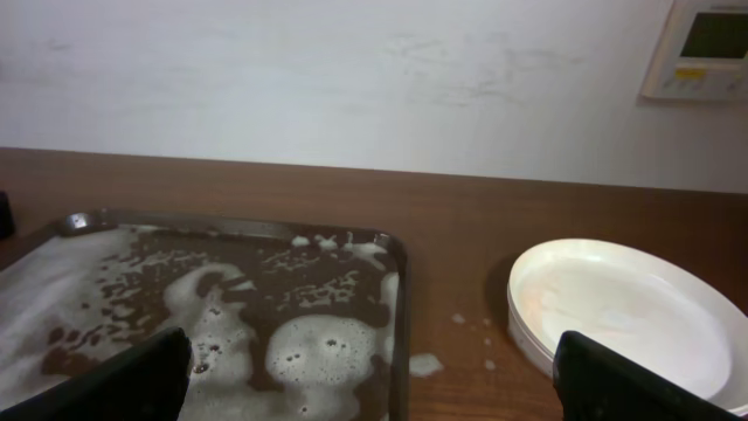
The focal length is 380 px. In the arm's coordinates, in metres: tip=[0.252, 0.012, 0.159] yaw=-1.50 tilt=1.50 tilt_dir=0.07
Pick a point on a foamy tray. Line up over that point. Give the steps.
Foamy tray: at (284, 294)
Where the gripper would land: below the image
Error right in the image: about -0.077 m
Error up in the image: about 0.208 m
Image right, in the arm's axes = (cos(yaw), sin(yaw)) = (cos(-1.50), sin(-1.50)) = (0.071, -0.997)
Image up, in the arm's axes = (-sin(yaw), cos(yaw)) = (0.997, 0.071)
Move = error right * image right + error up * image up = -0.077 * (0.071, -0.997) + 0.208 * (0.997, 0.071) = (0.202, 0.092) m
Goal = tip + move = (0.252, 0.012) + (0.202, 0.092) = (0.454, 0.104) m
Distance to move = sqrt(0.202^2 + 0.092^2) = 0.222 m
Lined up before moving (within 0.02 m)? 0.222 >= 0.02, so no
